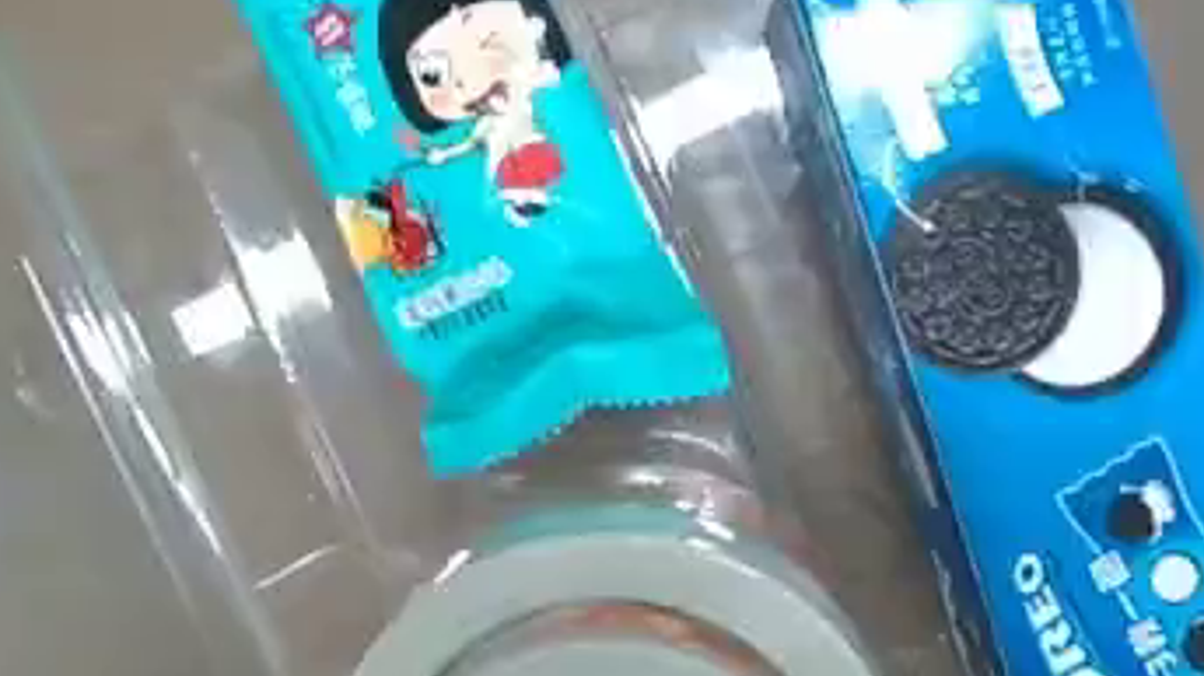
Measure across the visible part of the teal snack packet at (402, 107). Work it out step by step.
Actual span ≈ 4.5 cm
Endpoints: (308, 149), (567, 35)
Span in pixels = √((567 - 308)² + (149 - 35)²) = 283 px
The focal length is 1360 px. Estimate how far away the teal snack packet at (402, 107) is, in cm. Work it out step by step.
Distance from the camera = focal length · actual span / span in pixels = 1360 · 4.5 / 283 = 21.6 cm
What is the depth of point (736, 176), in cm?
33.9
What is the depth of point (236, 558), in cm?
34.6
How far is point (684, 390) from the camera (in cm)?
23.4
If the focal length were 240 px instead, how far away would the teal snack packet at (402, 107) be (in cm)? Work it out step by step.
Distance from the camera = focal length · actual span / span in pixels = 240 · 4.5 / 283 = 3.8 cm
